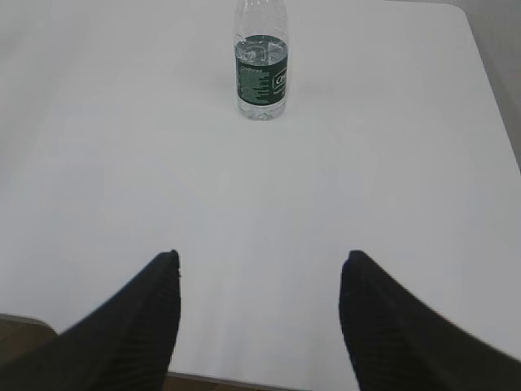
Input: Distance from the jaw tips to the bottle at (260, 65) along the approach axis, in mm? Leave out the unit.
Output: 335
